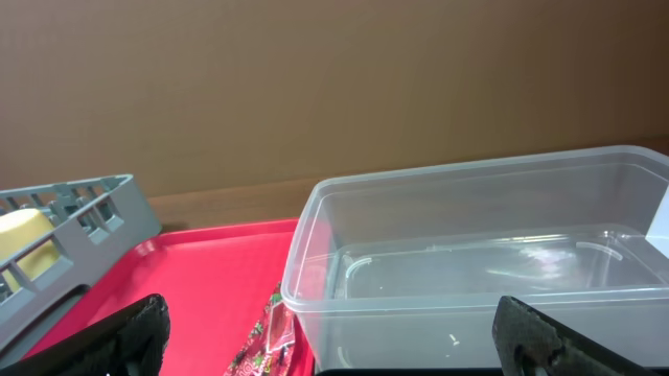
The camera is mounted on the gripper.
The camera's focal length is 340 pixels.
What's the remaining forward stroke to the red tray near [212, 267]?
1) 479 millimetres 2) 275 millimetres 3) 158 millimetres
2

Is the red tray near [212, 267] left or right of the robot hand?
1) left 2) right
1

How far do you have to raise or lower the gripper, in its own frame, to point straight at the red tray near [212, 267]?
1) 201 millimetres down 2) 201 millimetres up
1

